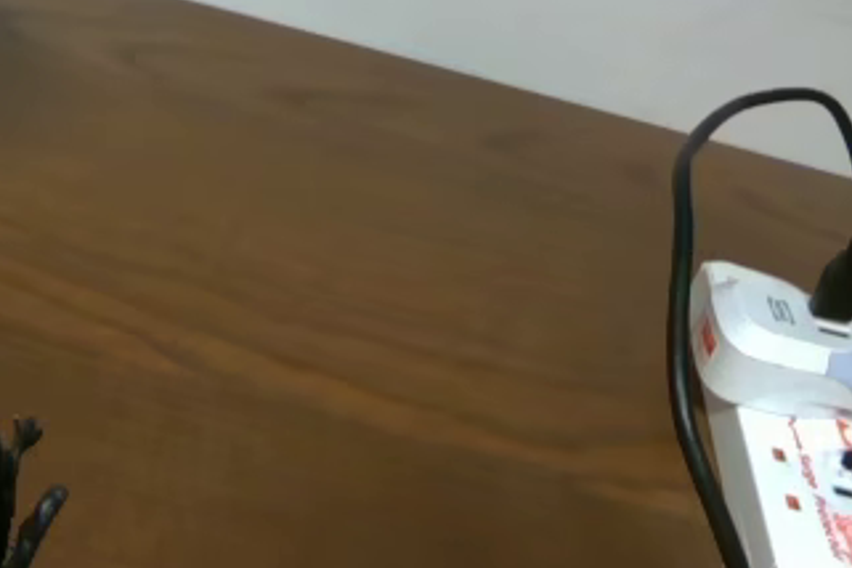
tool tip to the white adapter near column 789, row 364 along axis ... 8 inches
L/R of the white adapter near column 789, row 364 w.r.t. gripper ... right
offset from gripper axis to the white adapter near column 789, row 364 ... right 5 inches / down 5 inches
